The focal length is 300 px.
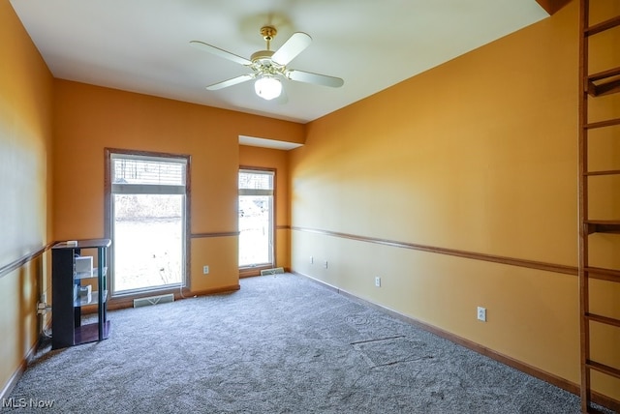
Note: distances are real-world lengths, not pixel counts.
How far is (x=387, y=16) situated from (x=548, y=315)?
2595 millimetres

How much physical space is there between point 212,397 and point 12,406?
50.7 inches

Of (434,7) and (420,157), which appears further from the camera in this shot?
(420,157)

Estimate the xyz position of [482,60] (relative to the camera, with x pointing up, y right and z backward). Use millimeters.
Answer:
(1324, 1560, -2721)

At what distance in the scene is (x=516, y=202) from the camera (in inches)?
98.0

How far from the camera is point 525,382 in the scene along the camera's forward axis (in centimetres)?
227

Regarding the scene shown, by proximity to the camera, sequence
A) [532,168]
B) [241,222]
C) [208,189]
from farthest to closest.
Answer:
[241,222] → [208,189] → [532,168]

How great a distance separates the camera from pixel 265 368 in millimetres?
2457

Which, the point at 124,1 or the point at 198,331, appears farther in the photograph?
the point at 198,331

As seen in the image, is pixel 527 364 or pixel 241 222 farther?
pixel 241 222

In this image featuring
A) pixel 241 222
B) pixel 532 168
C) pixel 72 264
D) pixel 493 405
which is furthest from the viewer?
pixel 241 222

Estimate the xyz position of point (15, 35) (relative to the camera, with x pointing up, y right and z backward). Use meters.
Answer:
(1.32, -2.25, -2.31)

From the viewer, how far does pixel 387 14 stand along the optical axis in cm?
229

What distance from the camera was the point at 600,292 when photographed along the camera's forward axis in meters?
2.04

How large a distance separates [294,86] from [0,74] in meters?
2.60

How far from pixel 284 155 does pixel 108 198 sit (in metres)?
3.06

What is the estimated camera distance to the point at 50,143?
11.1 feet

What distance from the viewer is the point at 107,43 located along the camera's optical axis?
271 centimetres

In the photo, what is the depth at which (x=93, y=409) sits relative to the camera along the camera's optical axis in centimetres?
196

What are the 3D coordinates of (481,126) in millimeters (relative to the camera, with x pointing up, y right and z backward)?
(734, 1561, -2738)

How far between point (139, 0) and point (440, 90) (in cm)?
272

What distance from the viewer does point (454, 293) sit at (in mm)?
2949

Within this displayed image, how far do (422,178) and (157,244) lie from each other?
11.7ft
